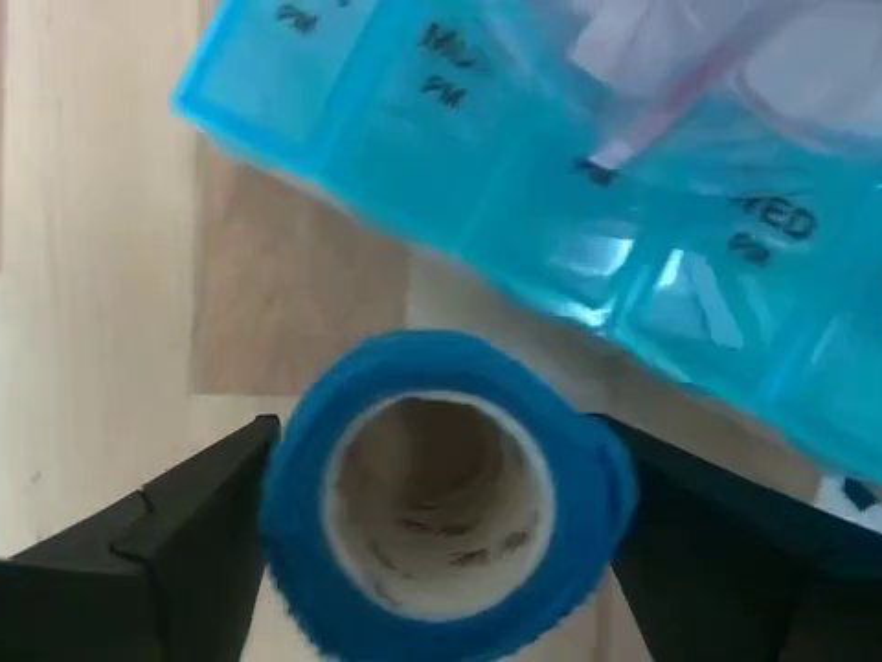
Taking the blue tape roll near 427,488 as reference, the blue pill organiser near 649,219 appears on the right side in the photo.
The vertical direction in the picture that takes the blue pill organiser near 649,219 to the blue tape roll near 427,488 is down.
